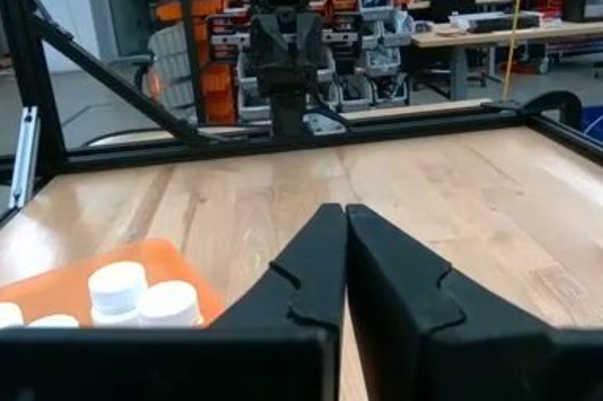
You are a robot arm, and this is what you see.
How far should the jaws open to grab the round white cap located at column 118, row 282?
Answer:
3.4cm
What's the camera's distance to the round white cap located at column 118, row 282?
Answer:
33.3cm
